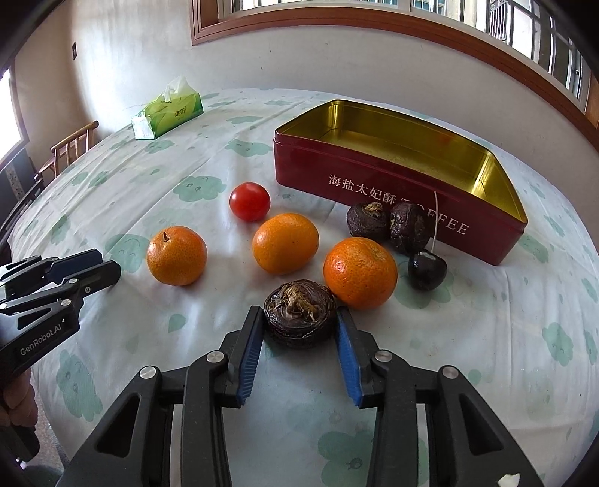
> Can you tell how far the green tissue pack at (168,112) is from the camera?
32.3 cm
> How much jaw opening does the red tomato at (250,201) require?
3.2 cm
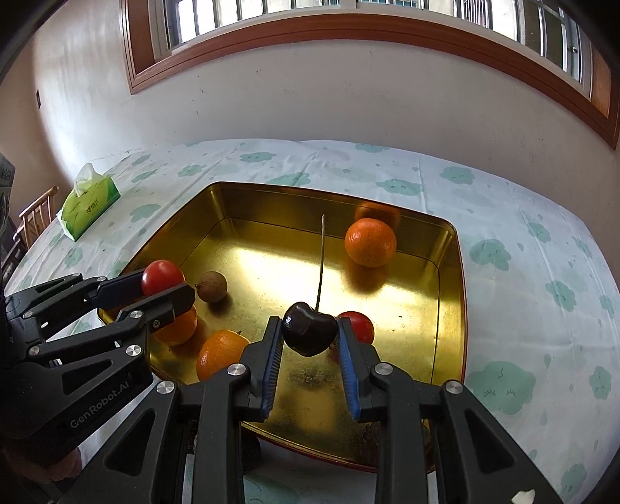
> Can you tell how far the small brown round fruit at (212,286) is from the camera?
17.1 cm
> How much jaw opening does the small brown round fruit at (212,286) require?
2.5 cm
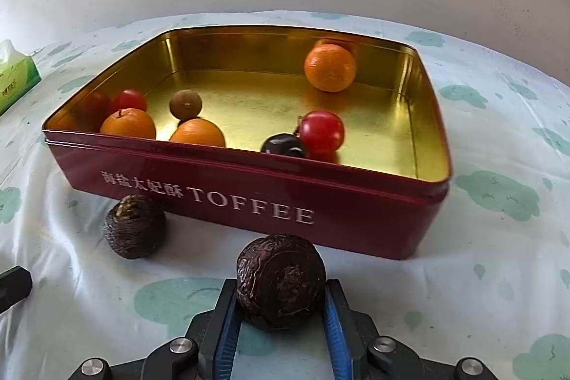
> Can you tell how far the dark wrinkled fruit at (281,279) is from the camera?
10.6 cm
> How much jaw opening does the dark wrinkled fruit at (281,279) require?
3.3 cm
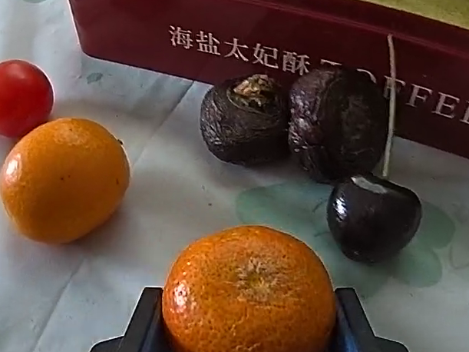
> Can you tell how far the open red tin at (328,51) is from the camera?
15.6 cm
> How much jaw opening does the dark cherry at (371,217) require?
2.7 cm
